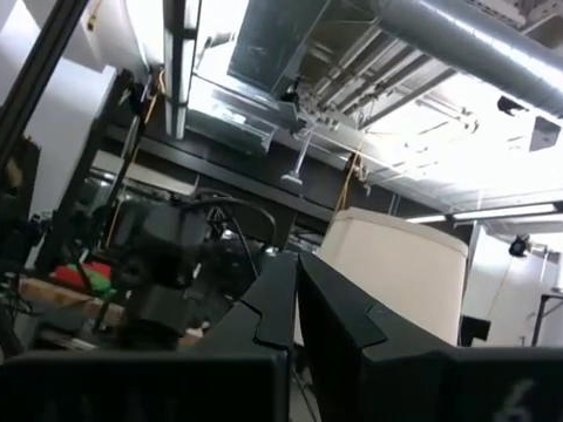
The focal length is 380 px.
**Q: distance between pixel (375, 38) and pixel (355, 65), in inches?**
It's about 17.6in.

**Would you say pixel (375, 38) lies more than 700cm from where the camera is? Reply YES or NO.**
NO.

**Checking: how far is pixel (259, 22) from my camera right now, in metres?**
It's 2.807m away.

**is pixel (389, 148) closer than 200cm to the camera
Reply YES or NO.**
NO.

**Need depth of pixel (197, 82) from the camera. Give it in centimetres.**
I'd say 437.4cm.

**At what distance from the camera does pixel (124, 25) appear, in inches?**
The depth is 145.5in.

